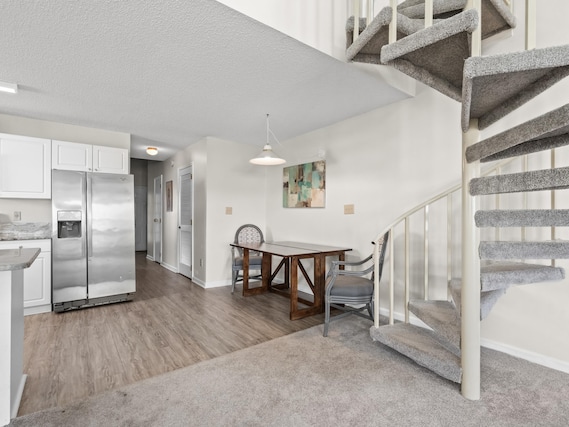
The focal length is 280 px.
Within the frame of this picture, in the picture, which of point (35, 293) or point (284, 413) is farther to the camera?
point (35, 293)

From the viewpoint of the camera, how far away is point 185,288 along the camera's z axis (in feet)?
15.1

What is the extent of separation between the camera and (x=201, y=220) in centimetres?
481

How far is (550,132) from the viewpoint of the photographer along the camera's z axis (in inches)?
43.9

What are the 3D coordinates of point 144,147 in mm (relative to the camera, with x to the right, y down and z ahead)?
(-2561, -1213, 5337)

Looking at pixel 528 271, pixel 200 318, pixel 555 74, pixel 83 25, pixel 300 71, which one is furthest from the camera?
pixel 200 318

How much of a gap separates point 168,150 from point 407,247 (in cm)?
491

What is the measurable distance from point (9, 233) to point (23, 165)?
0.88m

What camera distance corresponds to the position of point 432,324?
2.08 meters

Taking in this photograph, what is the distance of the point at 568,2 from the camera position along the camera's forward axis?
2016 millimetres

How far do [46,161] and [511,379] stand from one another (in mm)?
5156

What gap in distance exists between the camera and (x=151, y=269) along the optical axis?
6177 millimetres

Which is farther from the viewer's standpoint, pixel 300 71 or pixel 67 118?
pixel 67 118

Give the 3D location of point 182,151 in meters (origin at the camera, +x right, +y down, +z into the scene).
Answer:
(-1.99, -1.22, 5.67)

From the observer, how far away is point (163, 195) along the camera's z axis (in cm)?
666

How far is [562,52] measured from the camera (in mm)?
1053

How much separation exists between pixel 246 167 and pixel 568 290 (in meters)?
4.36

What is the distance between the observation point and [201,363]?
2.27 meters

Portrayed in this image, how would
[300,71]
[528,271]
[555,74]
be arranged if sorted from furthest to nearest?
1. [300,71]
2. [528,271]
3. [555,74]

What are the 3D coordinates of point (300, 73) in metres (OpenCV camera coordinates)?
(0.15, -1.23, 2.48)

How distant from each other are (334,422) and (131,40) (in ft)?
9.22

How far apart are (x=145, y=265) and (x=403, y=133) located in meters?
6.08

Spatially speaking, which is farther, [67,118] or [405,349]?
[67,118]
